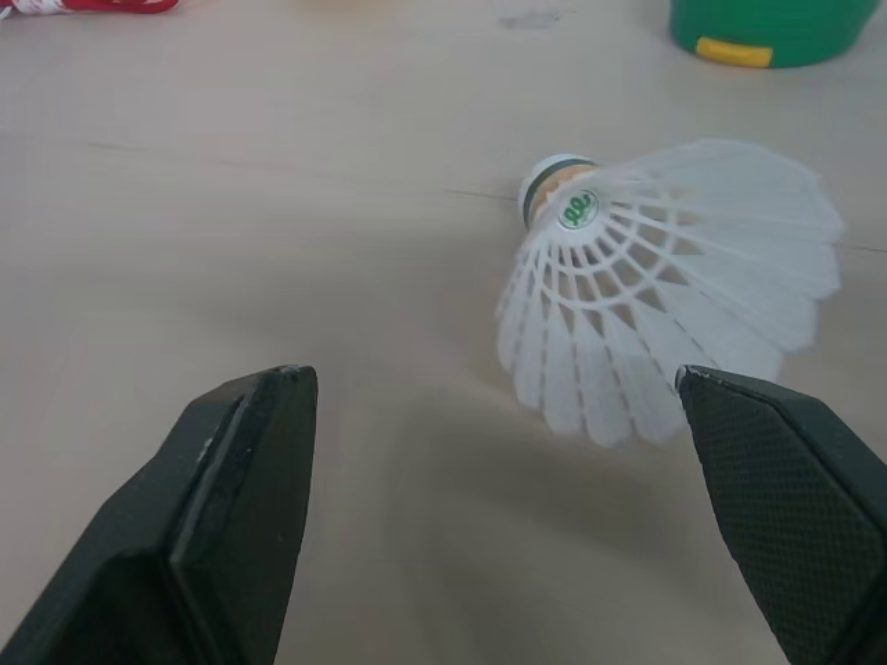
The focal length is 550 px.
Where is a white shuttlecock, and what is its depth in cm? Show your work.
Position in the image: (665, 277)
Edge pixels: (496, 307), (838, 279)
Apparent size = sqrt((838 - 496)**2 + (307 - 279)**2) = 343 px
True size ~ 8.4 cm
Depth = focal length * true size / apparent size = 550 * 8.4 / 343 = 13.5 cm
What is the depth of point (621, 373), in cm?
12.3
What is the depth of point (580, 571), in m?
0.093
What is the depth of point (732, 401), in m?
0.082
